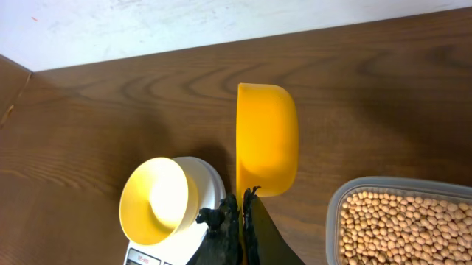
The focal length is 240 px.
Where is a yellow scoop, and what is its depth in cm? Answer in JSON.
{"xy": [266, 120], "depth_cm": 11.0}
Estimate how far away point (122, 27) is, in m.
0.522
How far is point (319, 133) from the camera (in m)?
0.356
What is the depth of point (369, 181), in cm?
24.6
